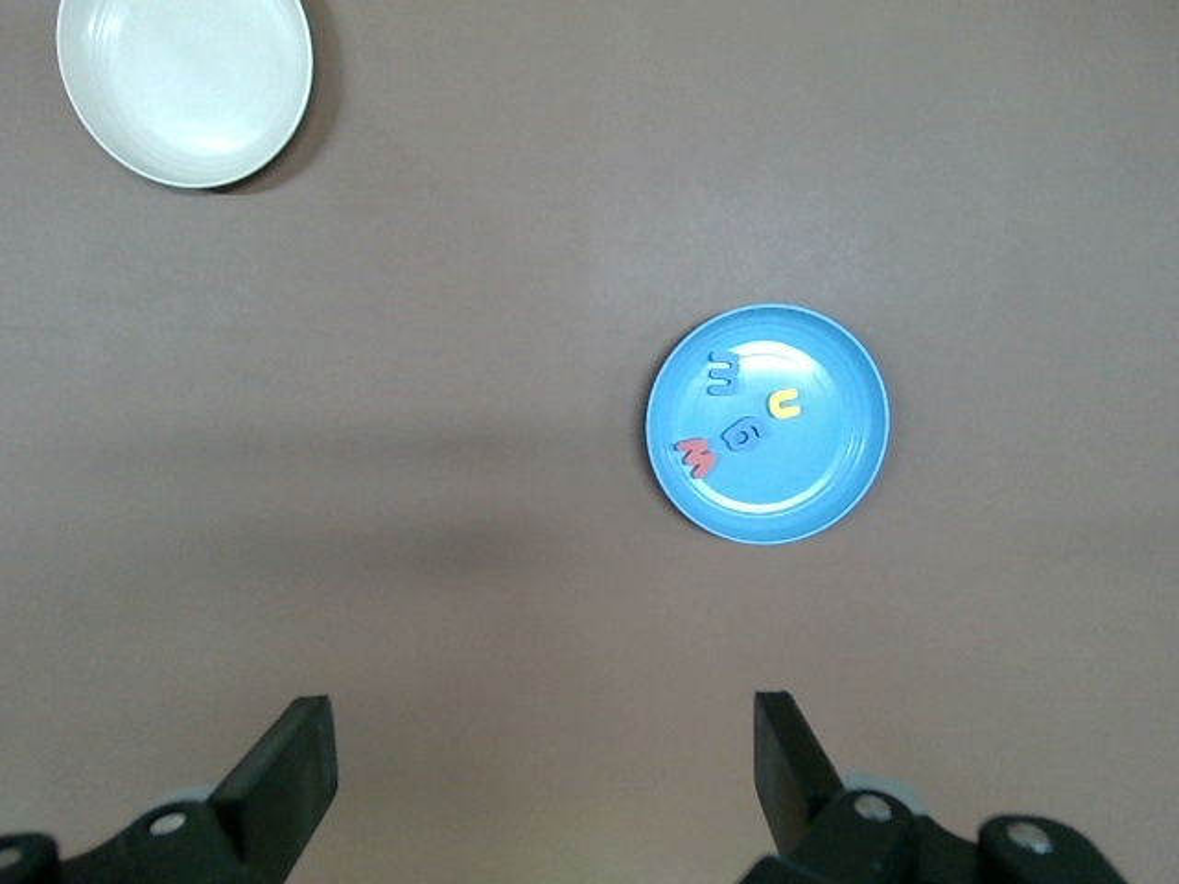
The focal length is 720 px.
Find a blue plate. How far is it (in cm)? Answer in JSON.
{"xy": [767, 409], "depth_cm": 59.8}
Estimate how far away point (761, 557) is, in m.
0.622
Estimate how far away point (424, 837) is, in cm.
67.0
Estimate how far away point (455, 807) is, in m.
0.665
